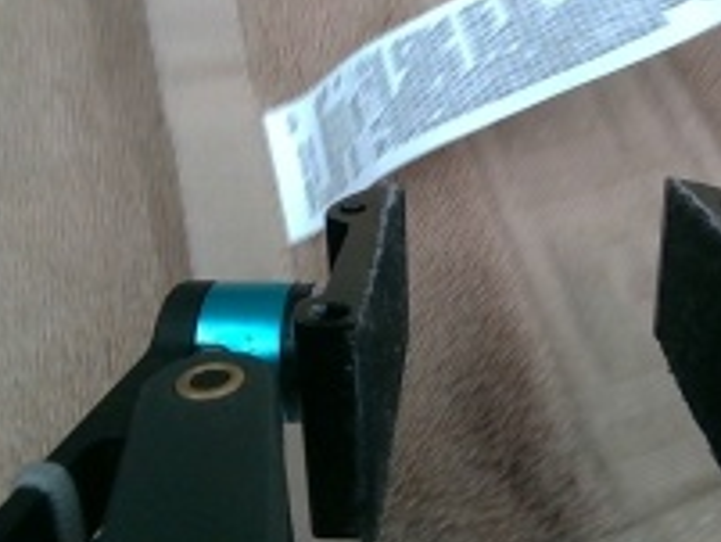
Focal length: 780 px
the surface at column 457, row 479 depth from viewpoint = 5.1 inches
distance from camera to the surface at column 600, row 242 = 5.5 inches
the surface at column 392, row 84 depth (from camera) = 6.4 inches
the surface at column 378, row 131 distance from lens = 6.3 inches
